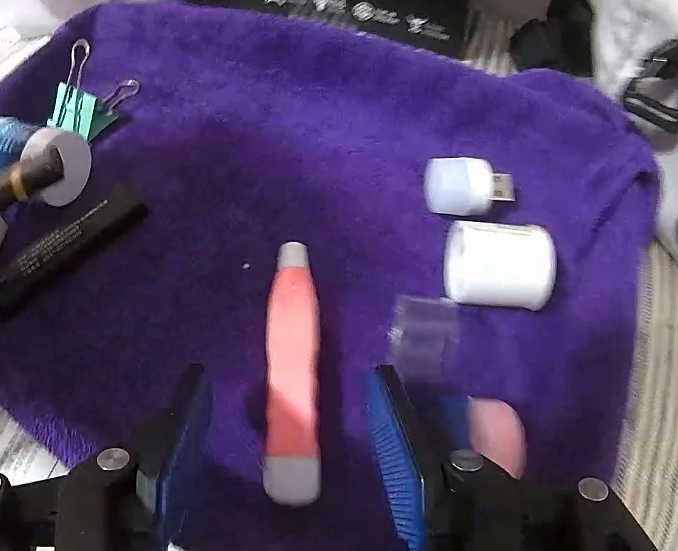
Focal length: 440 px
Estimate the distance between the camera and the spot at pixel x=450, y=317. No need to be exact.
0.13 m

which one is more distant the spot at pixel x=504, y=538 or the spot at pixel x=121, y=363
the spot at pixel x=121, y=363

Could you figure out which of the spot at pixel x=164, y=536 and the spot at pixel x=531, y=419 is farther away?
the spot at pixel x=531, y=419

